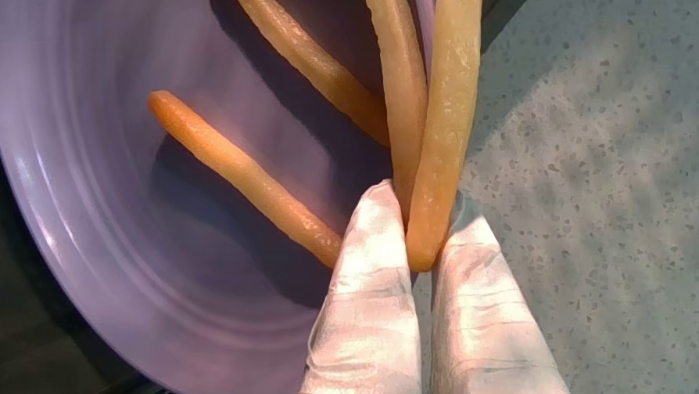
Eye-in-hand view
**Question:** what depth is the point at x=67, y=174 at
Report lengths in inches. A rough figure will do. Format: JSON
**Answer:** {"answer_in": 8}

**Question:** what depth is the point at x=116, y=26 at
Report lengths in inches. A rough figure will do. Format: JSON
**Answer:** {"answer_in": 7}

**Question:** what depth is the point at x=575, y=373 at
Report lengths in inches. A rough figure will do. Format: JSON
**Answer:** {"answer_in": 11}

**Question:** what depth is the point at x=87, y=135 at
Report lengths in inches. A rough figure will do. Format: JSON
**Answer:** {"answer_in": 8}

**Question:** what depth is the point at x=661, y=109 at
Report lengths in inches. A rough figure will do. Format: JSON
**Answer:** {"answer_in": 9}

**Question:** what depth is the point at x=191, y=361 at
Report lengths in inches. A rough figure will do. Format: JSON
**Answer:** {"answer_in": 7}

